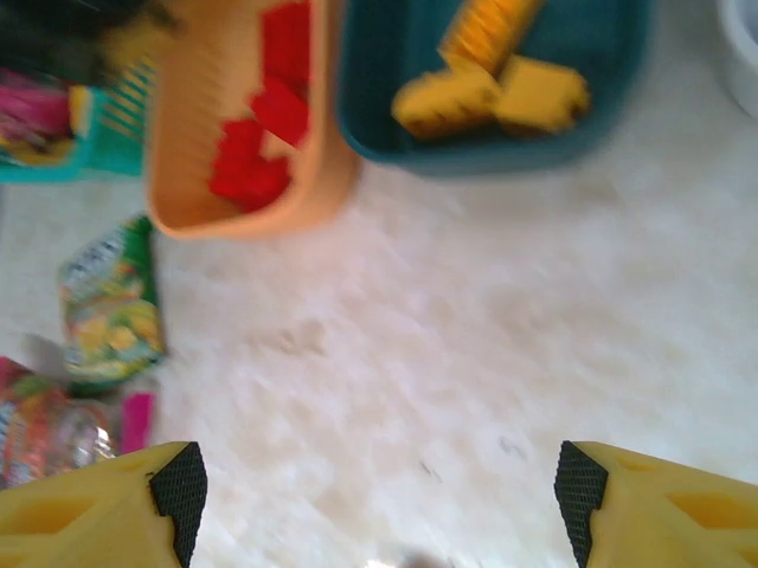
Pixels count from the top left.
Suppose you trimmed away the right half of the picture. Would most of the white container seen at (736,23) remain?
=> no
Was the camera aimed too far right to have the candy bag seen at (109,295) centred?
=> yes
